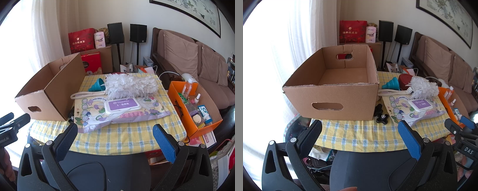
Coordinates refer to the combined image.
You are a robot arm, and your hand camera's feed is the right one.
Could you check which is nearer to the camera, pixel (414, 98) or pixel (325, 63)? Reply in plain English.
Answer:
The nearer one is pixel (414, 98).
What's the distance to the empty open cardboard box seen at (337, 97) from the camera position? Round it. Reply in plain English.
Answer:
The empty open cardboard box seen at (337, 97) sits about 0.20m away.
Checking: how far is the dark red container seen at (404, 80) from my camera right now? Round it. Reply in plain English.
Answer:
The camera is 0.36m from the dark red container seen at (404, 80).
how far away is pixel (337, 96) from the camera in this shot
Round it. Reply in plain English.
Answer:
About 0.19m from the camera.
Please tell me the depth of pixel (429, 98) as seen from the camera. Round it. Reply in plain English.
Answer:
0.33m, roughly.
